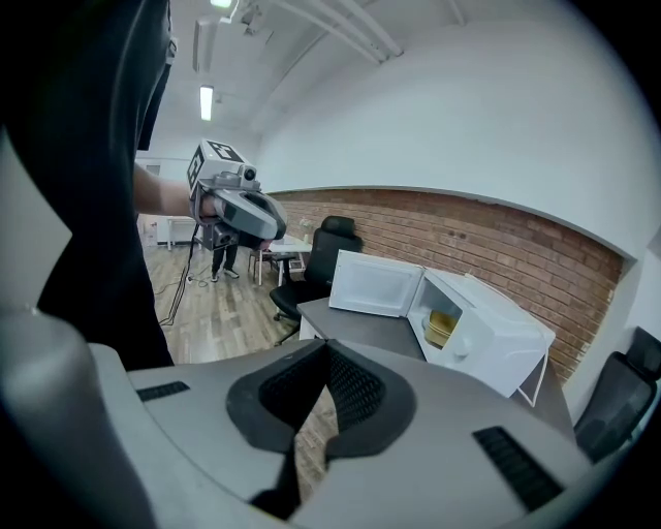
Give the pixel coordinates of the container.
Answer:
(441, 327)

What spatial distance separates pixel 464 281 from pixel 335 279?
1.640ft

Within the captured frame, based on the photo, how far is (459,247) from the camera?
785mm

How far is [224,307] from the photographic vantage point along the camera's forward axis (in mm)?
1528

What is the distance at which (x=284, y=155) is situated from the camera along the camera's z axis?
221.0 centimetres

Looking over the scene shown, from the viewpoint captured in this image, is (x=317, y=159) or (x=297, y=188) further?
(x=297, y=188)

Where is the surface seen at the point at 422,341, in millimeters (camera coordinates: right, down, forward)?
(327, 277, 469)

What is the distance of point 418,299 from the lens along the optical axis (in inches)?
24.16

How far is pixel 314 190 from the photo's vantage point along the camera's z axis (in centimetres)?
186.6

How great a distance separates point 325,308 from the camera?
2.127 ft

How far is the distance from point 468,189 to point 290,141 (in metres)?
2.49

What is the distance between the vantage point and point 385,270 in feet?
1.97

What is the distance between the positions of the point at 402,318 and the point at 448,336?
25.7 centimetres

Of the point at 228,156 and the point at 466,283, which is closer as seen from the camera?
the point at 228,156

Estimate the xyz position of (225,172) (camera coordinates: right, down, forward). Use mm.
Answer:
(-153, -133, 184)

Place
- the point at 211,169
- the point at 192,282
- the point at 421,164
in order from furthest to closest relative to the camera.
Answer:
the point at 192,282
the point at 421,164
the point at 211,169

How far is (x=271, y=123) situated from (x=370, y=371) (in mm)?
4449

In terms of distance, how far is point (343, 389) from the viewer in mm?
85
